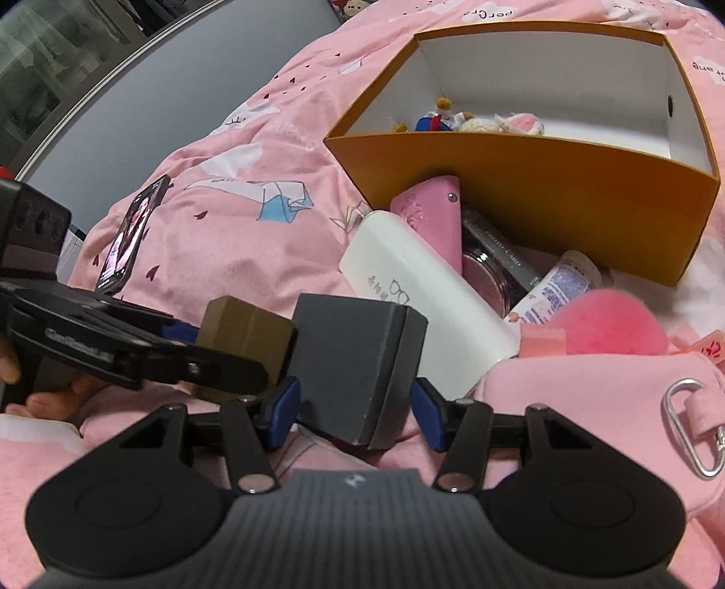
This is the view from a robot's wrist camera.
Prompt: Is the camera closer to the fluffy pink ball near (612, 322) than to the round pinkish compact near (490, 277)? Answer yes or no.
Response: yes

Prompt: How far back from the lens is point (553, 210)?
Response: 204 mm or so.

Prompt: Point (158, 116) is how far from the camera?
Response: 1113 mm.

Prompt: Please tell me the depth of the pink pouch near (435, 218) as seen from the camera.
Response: About 234 mm.

